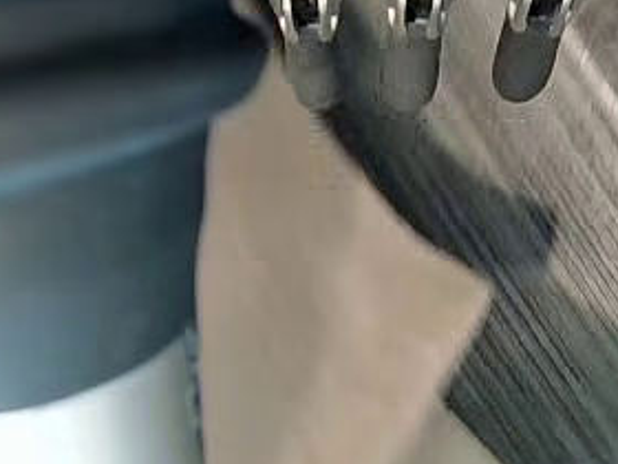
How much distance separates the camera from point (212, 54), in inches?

Its depth is about 2.5 inches.

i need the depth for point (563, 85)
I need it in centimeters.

It's 58.9 centimeters away.

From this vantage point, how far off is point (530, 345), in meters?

The camera is 0.654 meters from point (530, 345).

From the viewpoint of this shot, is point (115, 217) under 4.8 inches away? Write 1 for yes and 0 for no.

1

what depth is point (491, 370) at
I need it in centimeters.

The depth is 67.5 centimeters.

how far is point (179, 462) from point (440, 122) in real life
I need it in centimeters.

approx 57.6 centimeters

